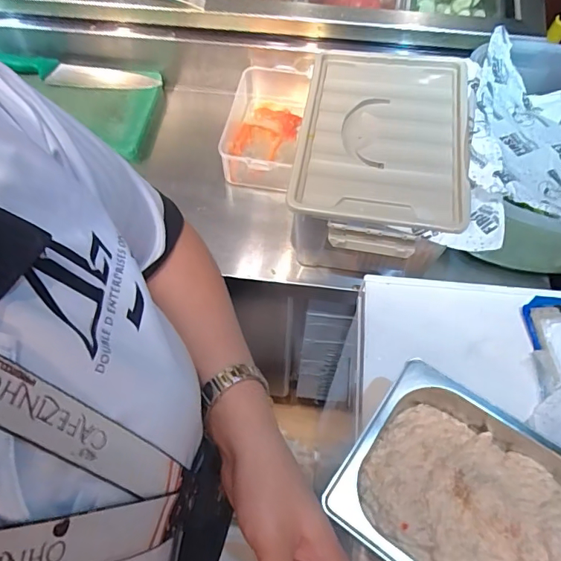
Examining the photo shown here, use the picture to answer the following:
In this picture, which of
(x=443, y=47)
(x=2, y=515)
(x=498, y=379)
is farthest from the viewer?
(x=443, y=47)

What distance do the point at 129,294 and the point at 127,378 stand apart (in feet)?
0.151

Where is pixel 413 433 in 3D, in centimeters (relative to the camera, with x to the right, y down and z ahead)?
(13.0, 15.0, 47.2)

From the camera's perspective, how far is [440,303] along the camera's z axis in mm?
629

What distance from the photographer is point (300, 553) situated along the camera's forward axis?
302mm

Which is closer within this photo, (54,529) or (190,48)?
(54,529)

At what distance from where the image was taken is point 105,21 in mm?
807

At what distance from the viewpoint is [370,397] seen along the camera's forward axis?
58.2 centimetres

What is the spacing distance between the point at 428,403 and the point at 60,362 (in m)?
0.393

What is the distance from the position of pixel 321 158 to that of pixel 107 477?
0.489 meters

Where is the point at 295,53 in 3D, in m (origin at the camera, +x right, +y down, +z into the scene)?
(0.026, -0.381, 0.809)

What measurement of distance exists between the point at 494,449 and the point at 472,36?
2.041ft

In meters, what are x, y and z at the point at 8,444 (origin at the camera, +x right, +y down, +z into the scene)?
(-0.107, 0.065, 0.190)

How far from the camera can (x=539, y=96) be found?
78.4 cm

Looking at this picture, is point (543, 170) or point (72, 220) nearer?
point (72, 220)

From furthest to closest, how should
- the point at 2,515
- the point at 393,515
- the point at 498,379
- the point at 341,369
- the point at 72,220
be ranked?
the point at 341,369 > the point at 498,379 > the point at 393,515 > the point at 72,220 > the point at 2,515

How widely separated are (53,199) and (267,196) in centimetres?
54.9

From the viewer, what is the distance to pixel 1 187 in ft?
0.727

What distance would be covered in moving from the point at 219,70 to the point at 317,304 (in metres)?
0.453

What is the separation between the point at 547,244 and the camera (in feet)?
2.155

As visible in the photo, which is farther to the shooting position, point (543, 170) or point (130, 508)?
point (543, 170)

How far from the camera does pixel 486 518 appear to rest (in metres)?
0.425

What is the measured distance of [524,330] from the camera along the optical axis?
0.604 meters
